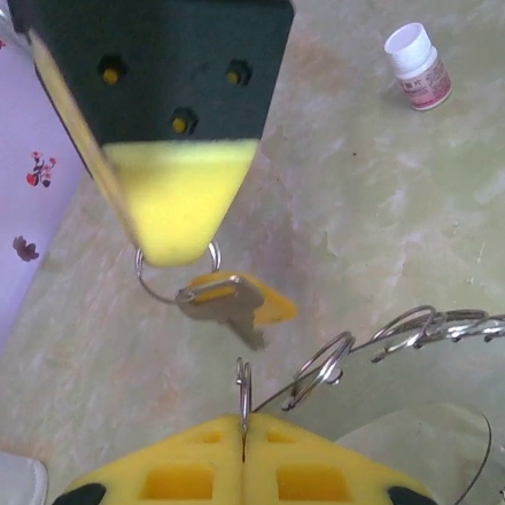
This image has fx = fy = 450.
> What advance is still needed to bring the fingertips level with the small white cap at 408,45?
243 millimetres
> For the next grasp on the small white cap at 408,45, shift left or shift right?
Right
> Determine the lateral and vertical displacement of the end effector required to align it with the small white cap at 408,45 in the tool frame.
99 millimetres to the right, 58 millimetres up
